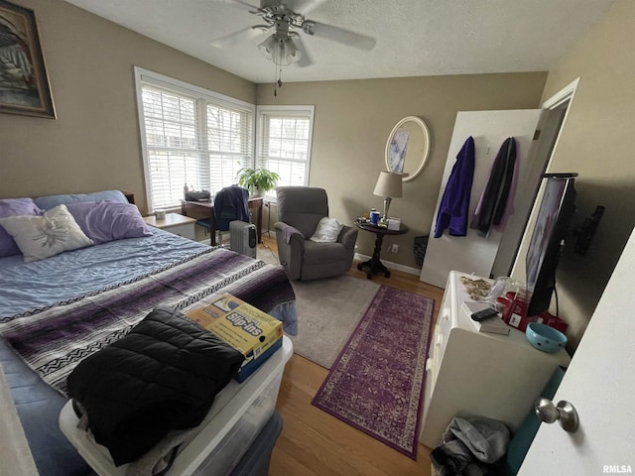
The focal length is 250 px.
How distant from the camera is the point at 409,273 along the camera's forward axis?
134 inches

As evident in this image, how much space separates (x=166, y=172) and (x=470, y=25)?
130 inches

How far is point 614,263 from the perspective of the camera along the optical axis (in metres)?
0.99

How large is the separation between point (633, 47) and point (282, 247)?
2742 millimetres

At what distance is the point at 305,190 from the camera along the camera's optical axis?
3.34 m

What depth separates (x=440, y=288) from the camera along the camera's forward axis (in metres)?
3.06

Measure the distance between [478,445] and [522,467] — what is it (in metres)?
0.57

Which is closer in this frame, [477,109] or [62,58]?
[62,58]

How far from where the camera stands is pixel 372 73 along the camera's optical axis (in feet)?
9.81

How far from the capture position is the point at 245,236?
288 cm

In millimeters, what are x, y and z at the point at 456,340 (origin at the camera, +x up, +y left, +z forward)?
(-483, -655, 1183)

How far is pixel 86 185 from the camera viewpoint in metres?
2.35

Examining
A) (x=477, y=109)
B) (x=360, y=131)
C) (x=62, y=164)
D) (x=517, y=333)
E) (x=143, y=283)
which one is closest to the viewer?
(x=517, y=333)

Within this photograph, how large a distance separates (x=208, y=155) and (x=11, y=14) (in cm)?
192

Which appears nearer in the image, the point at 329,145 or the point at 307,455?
the point at 307,455

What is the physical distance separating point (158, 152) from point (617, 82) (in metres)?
3.76

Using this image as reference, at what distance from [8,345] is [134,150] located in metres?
2.32

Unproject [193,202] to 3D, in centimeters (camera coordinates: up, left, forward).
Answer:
(45, 157, 320)

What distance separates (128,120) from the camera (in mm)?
2553

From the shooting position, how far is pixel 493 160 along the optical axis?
2535 mm

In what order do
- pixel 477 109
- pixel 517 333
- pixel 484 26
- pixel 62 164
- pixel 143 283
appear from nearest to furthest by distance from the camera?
pixel 517 333 < pixel 143 283 < pixel 484 26 < pixel 62 164 < pixel 477 109

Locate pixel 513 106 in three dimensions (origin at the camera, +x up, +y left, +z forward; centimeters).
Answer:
(136, -203, 261)
